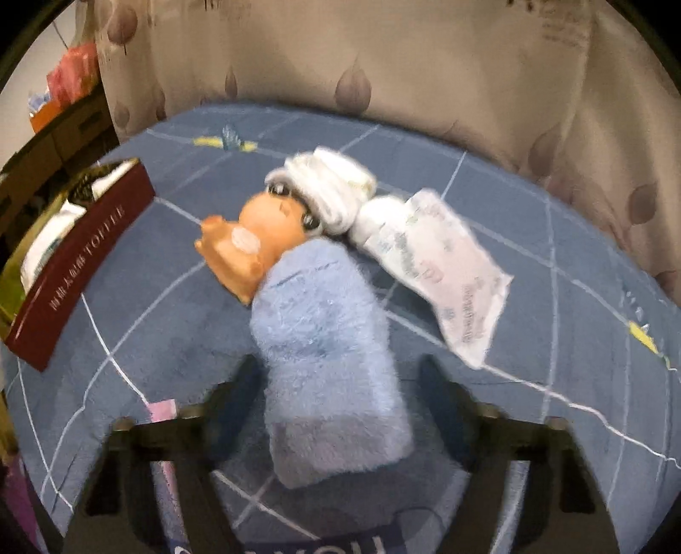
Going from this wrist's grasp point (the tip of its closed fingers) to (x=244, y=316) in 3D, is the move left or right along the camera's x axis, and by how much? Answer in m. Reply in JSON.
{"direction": "left", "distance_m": 0.057}

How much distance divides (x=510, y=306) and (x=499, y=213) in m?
0.114

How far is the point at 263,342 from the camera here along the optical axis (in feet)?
0.379

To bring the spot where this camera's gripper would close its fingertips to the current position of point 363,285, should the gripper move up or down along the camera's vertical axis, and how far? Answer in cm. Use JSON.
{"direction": "up", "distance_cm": 3.8}

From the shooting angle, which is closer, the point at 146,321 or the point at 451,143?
the point at 146,321

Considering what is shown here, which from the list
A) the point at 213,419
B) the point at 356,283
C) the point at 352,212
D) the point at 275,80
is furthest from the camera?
the point at 275,80

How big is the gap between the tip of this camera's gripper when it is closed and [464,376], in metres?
0.071

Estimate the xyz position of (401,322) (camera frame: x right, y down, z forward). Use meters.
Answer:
(0.037, 0.019, 0.150)

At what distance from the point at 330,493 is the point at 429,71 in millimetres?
410

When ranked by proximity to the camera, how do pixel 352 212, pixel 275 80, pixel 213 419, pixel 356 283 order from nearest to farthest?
1. pixel 213 419
2. pixel 356 283
3. pixel 352 212
4. pixel 275 80

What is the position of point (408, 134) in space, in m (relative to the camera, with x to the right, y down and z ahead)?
(0.097, -0.213, 0.307)

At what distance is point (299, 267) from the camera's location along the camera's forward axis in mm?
125

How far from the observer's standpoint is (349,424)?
8.6cm

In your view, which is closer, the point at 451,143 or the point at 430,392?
the point at 430,392

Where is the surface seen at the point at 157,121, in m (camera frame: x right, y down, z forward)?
(-0.560, -0.519, 0.537)

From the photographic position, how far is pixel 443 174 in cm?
25.3

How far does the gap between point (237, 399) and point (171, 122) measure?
0.583 m

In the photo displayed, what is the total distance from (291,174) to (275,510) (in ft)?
0.617

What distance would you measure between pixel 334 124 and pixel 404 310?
0.983 ft

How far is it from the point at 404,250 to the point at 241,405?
0.113m

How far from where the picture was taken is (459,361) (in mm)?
136

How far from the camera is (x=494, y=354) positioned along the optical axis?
0.450 feet

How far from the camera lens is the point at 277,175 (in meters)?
0.156

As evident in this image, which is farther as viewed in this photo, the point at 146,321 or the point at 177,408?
the point at 146,321

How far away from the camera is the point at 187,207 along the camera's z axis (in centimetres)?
21.3

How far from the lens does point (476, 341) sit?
0.141m

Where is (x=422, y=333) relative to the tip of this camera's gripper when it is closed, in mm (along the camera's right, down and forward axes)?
(48, -11, 17)
